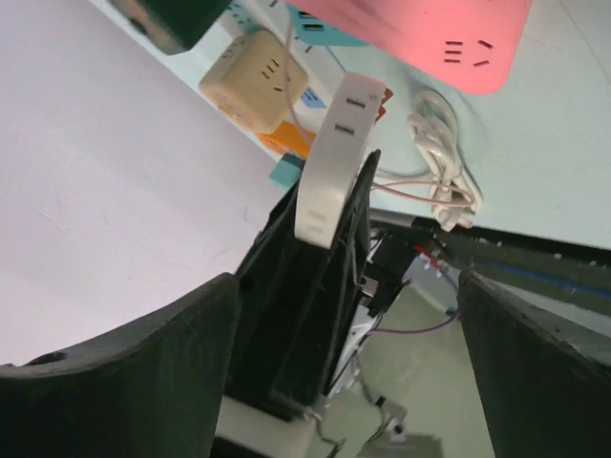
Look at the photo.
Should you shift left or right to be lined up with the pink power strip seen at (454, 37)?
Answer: Right
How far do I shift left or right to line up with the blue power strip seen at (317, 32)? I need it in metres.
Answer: Left 0.019 m
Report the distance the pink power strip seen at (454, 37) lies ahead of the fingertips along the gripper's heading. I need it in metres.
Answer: 0.107 m
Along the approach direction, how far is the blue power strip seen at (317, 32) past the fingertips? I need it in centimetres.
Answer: 16.6 cm
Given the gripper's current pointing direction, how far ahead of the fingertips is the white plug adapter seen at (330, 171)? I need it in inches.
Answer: 0.9 in
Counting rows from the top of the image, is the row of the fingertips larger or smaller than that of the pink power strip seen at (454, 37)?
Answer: Larger
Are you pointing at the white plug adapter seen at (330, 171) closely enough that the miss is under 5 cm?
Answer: Yes
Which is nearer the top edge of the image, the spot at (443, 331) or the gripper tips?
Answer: The gripper tips
